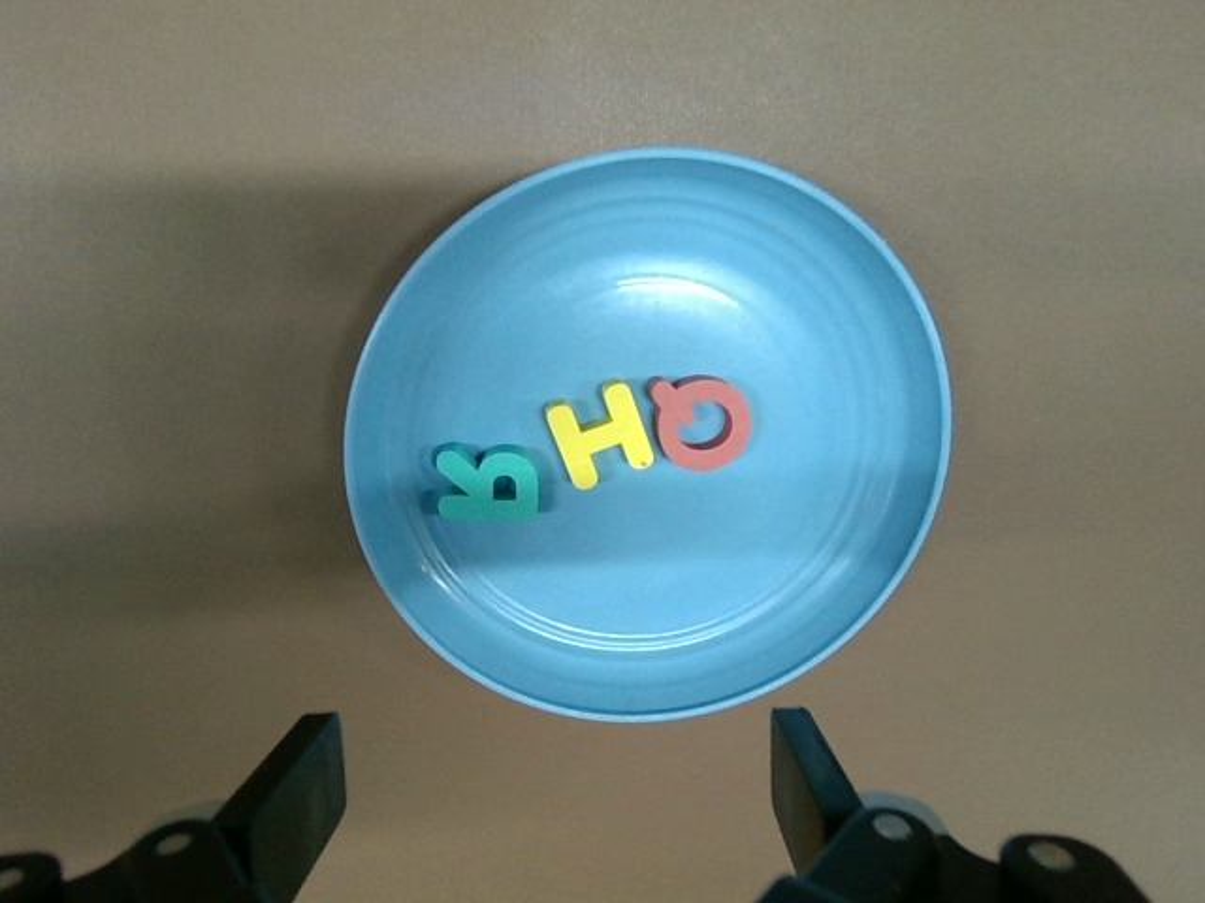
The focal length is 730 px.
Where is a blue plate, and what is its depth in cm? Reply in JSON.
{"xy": [829, 584], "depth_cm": 27.0}
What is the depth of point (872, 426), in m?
0.254
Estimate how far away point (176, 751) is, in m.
0.285
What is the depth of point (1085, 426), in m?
0.272
